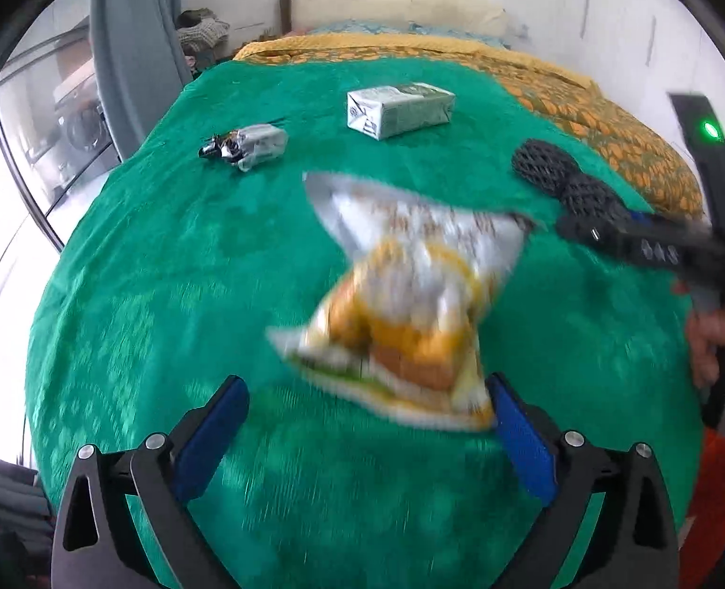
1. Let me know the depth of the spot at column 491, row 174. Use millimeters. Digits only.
213
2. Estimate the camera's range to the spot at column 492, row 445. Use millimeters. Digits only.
93
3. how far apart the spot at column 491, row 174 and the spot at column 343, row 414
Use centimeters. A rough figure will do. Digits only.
22
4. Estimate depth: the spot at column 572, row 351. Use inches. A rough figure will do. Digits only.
5
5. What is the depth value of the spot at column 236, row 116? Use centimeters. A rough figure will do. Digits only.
32
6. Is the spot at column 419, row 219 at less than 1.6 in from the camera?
No
